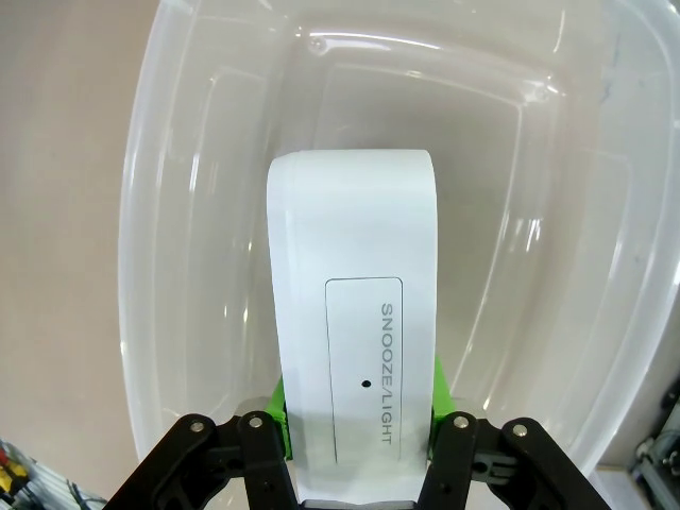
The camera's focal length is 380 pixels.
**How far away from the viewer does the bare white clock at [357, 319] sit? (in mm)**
103 mm.

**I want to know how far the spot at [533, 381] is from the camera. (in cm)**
23.5 cm.

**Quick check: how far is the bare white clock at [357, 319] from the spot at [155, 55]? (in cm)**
11.0 cm.

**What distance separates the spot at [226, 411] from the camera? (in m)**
0.265 m.

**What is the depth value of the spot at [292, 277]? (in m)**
0.102 m.

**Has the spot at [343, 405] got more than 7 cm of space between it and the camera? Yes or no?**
Yes.

